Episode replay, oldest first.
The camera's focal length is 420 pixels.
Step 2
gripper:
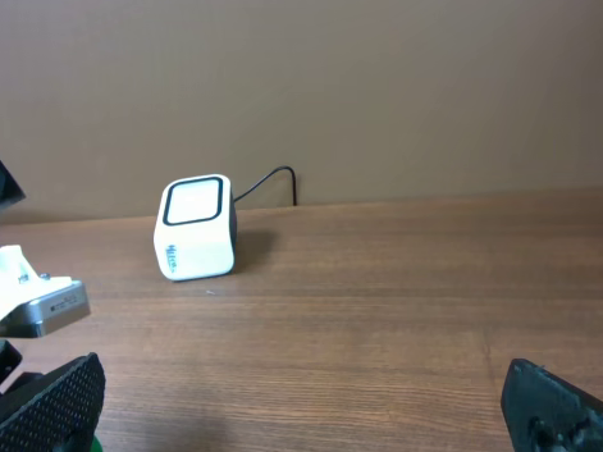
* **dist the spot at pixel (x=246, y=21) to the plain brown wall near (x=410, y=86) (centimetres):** 22.8
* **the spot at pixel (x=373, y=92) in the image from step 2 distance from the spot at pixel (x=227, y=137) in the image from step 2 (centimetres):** 22.0
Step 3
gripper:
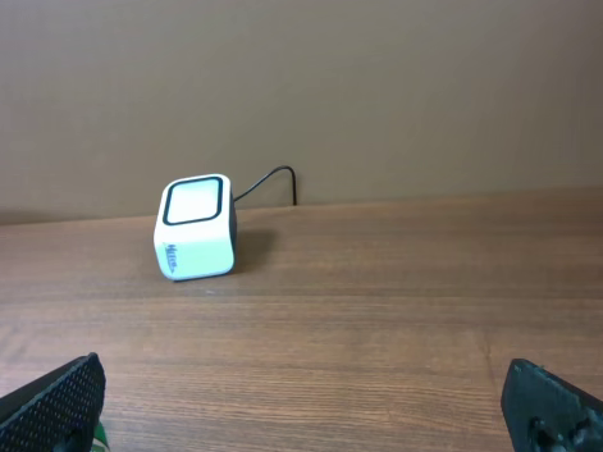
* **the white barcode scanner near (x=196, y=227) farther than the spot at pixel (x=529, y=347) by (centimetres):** 14.9
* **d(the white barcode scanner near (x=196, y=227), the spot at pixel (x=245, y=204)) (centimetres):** 19.1
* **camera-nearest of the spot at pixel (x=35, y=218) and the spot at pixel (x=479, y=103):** spot at pixel (x=479, y=103)
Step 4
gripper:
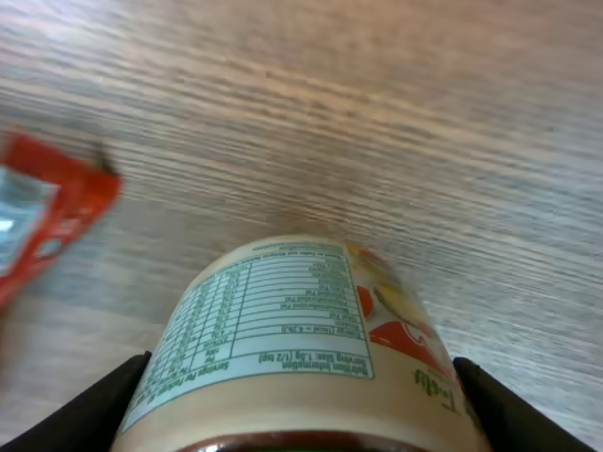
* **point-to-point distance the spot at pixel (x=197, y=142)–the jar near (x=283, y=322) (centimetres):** 8.1
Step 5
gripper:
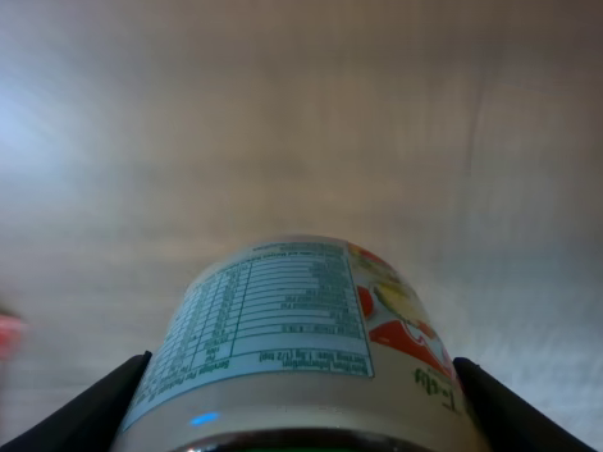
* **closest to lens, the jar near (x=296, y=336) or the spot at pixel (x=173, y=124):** jar near (x=296, y=336)
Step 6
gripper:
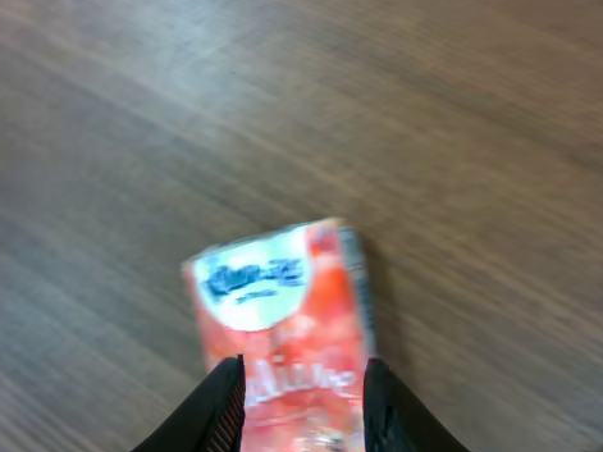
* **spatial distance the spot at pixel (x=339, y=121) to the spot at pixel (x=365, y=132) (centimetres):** 1.0
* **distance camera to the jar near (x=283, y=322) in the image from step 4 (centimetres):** 6.8
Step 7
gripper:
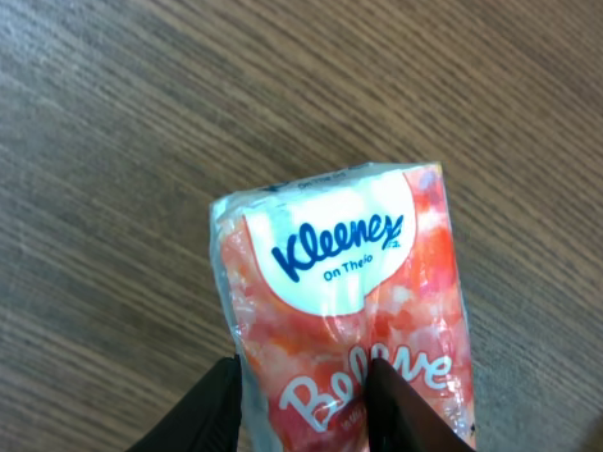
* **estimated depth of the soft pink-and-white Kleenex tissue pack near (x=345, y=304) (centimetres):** 8.2
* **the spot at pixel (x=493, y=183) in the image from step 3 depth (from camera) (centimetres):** 58.5
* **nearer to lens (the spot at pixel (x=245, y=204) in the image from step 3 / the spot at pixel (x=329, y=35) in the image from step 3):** spot at pixel (x=329, y=35) in the image from step 3
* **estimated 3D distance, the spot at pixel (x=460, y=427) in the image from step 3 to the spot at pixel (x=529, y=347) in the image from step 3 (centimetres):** 10.0
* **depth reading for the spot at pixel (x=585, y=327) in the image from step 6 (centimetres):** 13.0
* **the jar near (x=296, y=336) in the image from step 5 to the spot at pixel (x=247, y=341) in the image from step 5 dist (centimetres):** 0.8
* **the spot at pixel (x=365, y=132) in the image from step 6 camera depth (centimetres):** 14.5
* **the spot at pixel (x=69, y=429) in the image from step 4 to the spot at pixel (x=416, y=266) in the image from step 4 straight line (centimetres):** 11.3
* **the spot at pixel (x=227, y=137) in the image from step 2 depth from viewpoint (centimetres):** 61.5
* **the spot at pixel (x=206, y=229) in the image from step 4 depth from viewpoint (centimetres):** 14.0
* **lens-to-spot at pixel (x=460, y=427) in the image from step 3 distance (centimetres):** 27.7
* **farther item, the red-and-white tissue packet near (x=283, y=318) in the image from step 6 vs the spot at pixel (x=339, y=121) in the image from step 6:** spot at pixel (x=339, y=121) in the image from step 6
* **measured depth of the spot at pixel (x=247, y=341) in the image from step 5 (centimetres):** 6.7
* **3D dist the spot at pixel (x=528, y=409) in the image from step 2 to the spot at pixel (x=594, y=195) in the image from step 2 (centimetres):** 57.6
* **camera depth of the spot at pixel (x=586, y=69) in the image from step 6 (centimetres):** 13.1
